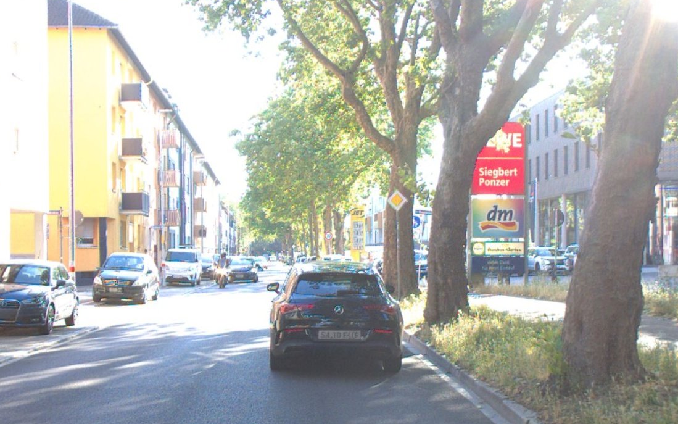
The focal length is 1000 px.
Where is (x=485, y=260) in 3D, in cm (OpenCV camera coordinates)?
(550, 172, 3735)

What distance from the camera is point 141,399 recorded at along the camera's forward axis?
1065 centimetres

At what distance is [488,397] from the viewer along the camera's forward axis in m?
11.0

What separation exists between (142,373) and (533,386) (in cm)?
545

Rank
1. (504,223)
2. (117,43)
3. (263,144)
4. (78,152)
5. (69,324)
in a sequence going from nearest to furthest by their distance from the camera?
(69,324), (504,223), (78,152), (117,43), (263,144)

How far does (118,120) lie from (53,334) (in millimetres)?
34242

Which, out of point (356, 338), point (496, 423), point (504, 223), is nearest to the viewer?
point (496, 423)

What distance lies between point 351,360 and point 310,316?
0.94 meters

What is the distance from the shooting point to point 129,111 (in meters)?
56.2

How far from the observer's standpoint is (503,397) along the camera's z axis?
10.1 m

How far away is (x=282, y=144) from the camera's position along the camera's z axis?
66946 millimetres

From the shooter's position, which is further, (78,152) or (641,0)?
(78,152)

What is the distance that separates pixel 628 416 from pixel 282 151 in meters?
60.0

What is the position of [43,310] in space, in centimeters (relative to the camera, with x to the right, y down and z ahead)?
(-599, 191, 2004)

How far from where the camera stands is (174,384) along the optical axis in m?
11.8

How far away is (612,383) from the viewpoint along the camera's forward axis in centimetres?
915

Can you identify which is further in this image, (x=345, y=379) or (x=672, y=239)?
(x=672, y=239)

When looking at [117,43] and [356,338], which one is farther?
[117,43]

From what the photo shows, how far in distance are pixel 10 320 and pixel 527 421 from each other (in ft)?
44.3

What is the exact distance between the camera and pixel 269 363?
46.3 feet

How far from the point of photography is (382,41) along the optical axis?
3026 centimetres

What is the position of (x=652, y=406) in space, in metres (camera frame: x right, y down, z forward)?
(2.62, 1.55, 8.31)

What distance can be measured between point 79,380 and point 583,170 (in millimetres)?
60014
